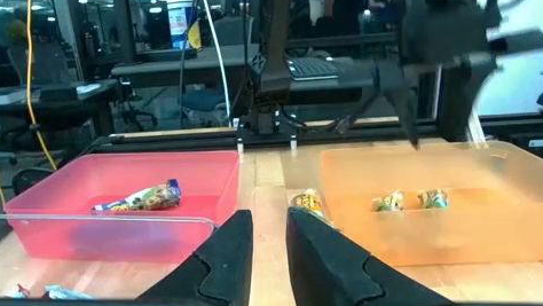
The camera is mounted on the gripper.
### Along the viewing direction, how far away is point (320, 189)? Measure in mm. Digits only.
568

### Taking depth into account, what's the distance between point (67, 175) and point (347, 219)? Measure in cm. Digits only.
39.3

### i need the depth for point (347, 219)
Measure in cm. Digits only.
36.9

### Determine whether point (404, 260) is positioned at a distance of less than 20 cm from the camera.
no

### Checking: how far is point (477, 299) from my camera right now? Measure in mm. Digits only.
346

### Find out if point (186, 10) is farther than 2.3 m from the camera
no

